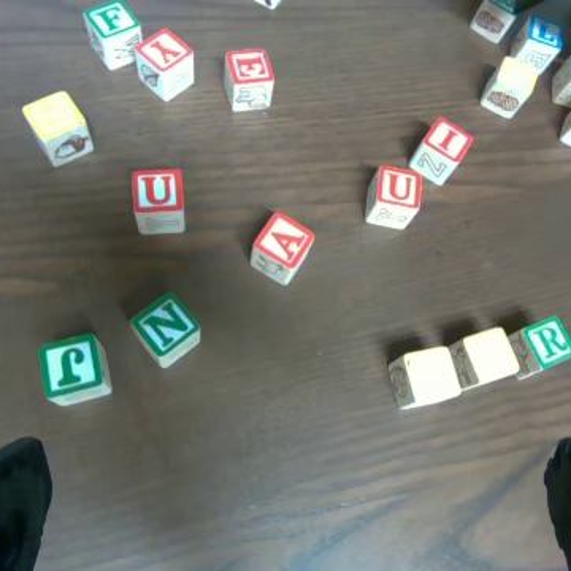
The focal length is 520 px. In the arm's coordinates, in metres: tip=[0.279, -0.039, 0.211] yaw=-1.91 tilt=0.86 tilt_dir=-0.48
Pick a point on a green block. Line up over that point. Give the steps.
Green block: at (165, 324)
Going straight down, the gripper lands at: (228, 489)
Error right in the image ≈ -0.042 m
Error up in the image ≈ 0.086 m
Image right, in the arm's axes = (cos(yaw), sin(yaw)) = (cos(-1.91), sin(-1.91)) = (-0.333, -0.943)
Image up, in the arm's axes = (-sin(yaw), cos(yaw)) = (0.943, -0.333)
Move = error right × image right + error up × image up = -0.042 × (-0.333, -0.943) + 0.086 × (0.943, -0.333) = (0.095, 0.011) m
Target = tip + move = (0.279, -0.039) + (0.095, 0.011) = (0.374, -0.028) m
Distance to move = √(0.095² + 0.011²) = 0.096 m
Lined up before moving (within 0.02 m)? 0.096 ≥ 0.02, so no
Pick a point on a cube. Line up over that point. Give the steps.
Cube: at (53, 113)
Going straight down, the gripper lands at: (228, 489)
Error right in the image ≈ -0.126 m
Error up in the image ≈ 0.219 m
Image right, in the arm's axes = (cos(yaw), sin(yaw)) = (cos(-1.91), sin(-1.91)) = (-0.333, -0.943)
Image up, in the arm's axes = (-sin(yaw), cos(yaw)) = (0.943, -0.333)
Move = error right × image right + error up × image up = -0.126 × (-0.333, -0.943) + 0.219 × (0.943, -0.333) = (0.248, 0.046) m
Target = tip + move = (0.279, -0.039) + (0.248, 0.046) = (0.527, 0.007) m
Distance to move = √(0.248² + 0.046²) = 0.252 m
Lined up before moving (within 0.02 m)? 0.252 ≥ 0.02, so no
